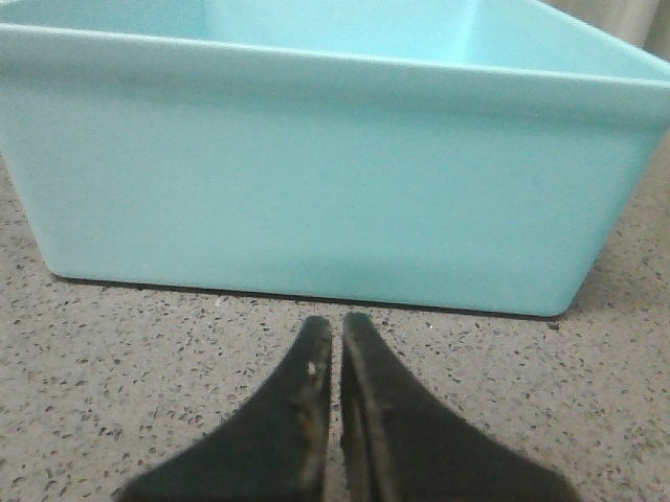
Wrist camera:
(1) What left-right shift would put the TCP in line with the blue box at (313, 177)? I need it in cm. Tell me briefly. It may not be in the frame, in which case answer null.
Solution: Best guess: 0.6 cm to the left.
